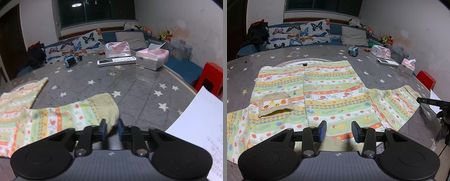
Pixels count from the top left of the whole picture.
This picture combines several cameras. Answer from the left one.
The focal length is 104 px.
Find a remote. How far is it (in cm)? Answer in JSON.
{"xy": [117, 61], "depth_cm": 38.5}
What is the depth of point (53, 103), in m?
0.24
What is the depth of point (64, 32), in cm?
199.6
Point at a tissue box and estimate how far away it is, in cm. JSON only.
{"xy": [153, 58], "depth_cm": 31.2}
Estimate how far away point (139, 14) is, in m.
2.09
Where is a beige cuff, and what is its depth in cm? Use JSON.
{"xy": [107, 105], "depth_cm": 20.2}
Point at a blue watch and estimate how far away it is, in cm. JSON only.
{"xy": [71, 62], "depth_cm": 42.2}
